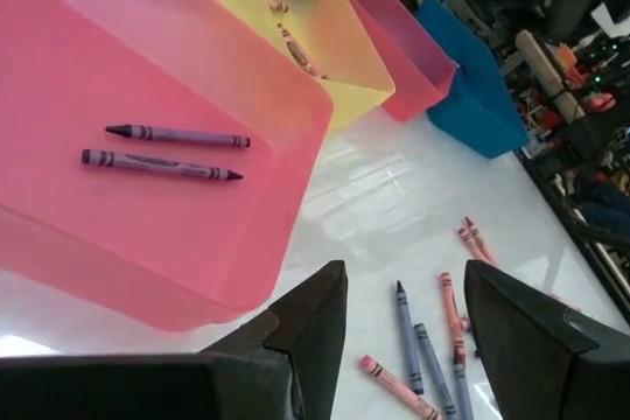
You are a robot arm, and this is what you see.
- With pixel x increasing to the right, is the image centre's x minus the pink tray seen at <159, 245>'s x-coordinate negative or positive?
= positive
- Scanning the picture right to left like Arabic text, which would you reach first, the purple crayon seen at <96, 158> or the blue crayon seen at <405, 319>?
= the blue crayon
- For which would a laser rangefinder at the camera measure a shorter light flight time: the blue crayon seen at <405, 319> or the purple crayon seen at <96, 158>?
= the purple crayon
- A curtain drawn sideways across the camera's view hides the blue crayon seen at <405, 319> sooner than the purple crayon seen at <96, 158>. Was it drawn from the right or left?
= right
